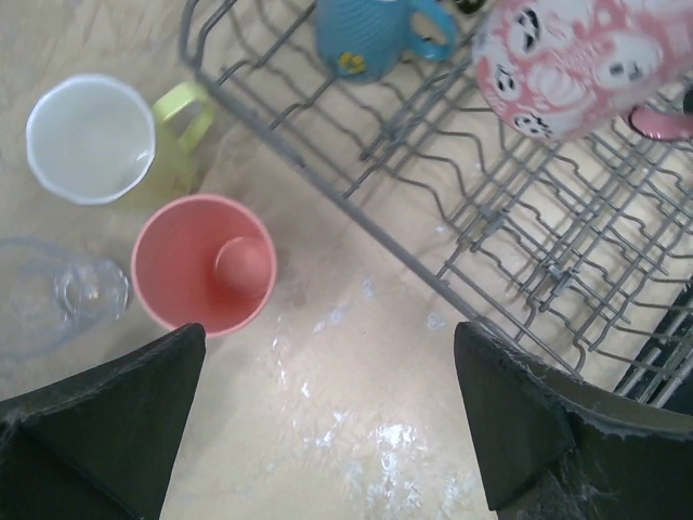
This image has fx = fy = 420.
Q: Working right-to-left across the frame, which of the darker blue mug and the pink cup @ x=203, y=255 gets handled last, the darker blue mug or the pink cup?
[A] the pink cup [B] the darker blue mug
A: A
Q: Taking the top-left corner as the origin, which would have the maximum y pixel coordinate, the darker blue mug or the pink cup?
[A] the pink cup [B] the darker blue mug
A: A
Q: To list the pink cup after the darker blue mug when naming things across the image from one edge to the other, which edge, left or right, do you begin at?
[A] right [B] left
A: A
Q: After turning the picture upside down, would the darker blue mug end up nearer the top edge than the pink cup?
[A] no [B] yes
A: A
